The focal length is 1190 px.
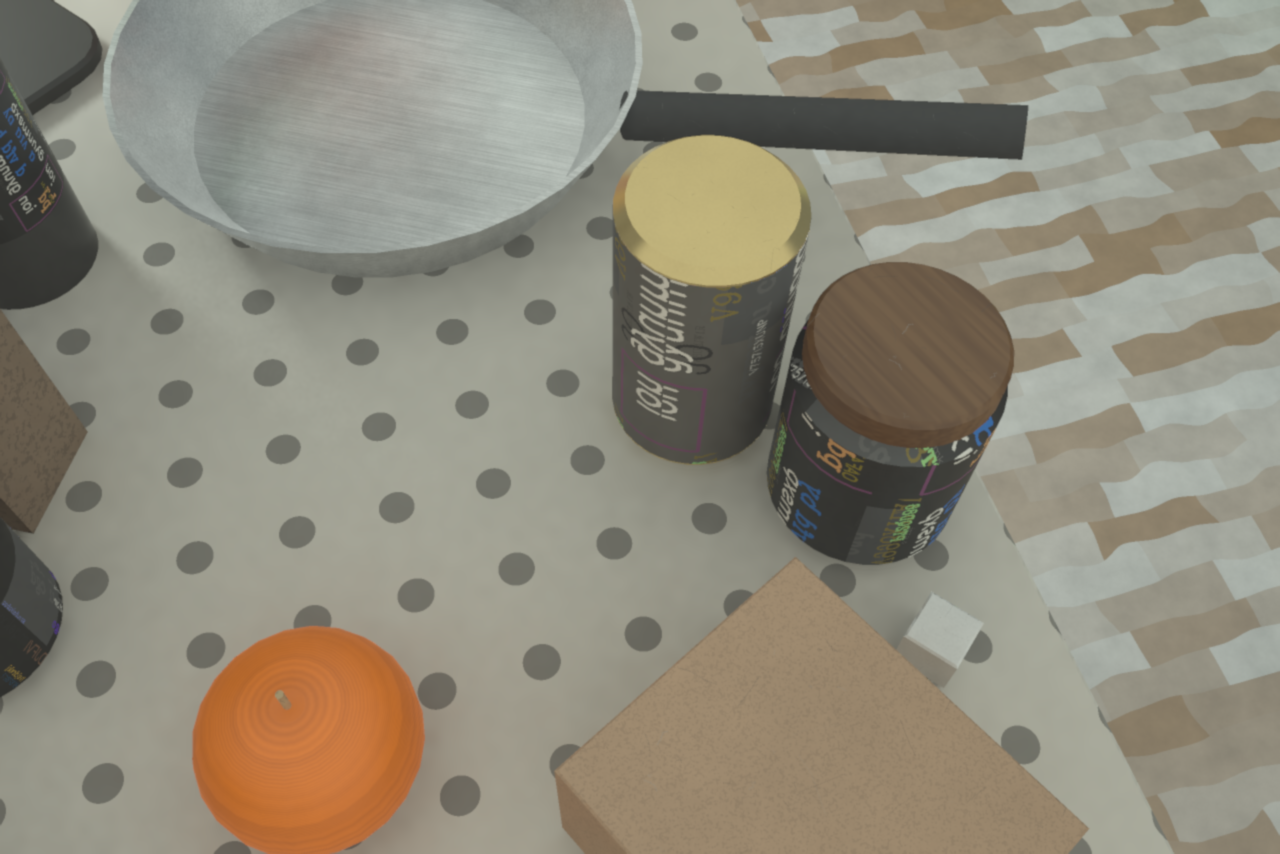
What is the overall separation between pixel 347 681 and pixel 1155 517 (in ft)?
3.910

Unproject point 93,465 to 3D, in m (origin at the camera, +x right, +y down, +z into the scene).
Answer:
(-0.217, 0.015, 0.475)

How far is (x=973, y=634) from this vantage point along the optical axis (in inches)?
16.62

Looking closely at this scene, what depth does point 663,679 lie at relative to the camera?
360mm

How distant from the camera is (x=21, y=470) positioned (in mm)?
442

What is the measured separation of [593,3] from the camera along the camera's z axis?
0.579 m

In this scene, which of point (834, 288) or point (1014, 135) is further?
point (1014, 135)

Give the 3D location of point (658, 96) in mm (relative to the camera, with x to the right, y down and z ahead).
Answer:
(8, -145, 525)

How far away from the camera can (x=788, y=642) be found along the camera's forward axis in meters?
0.367

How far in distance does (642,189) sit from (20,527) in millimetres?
270

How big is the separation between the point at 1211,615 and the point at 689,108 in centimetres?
103.0

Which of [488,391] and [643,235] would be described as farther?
[488,391]

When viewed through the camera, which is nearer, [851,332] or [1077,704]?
[851,332]

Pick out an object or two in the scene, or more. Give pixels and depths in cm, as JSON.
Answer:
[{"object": "pan", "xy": [436, 120], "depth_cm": 57.3}, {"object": "can", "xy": [703, 294], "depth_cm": 38.3}]

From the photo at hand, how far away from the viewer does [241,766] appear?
1.156 feet

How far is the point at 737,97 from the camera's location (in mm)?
516

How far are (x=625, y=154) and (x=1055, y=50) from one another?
1.403 m

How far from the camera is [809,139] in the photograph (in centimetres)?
50.9
